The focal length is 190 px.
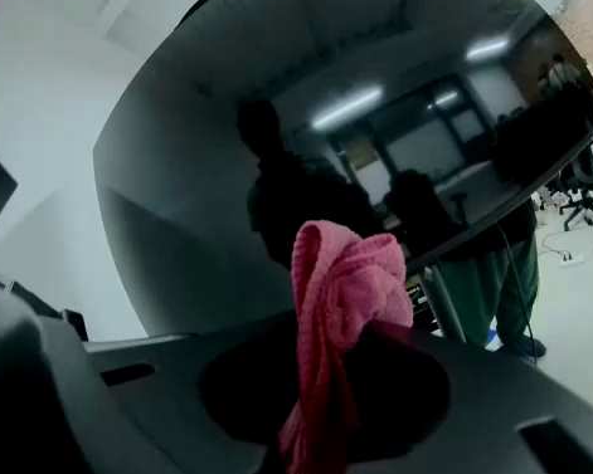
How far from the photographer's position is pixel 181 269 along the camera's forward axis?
2.645 feet

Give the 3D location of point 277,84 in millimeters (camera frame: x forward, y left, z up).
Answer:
(1928, 297, 1846)

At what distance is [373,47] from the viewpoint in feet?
5.13

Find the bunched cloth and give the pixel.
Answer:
(345,275)

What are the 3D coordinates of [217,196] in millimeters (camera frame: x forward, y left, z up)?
(1239, 537, 261)

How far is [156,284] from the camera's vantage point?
2.222ft

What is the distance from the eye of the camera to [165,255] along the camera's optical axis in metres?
0.76

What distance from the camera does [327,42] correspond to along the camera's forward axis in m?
1.48

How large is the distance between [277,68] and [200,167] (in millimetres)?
1589

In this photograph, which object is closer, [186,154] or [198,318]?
[198,318]

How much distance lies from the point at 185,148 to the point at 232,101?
53.08 inches

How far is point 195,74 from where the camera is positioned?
4.600 ft

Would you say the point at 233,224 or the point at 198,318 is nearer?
the point at 198,318

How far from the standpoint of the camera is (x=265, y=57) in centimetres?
150.9

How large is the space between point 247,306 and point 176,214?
0.60 meters

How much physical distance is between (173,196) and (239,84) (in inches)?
67.47

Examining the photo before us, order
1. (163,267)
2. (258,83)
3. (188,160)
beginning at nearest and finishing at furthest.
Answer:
(163,267)
(188,160)
(258,83)

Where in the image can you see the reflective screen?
(300, 88)

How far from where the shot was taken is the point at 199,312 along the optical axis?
30.73 inches
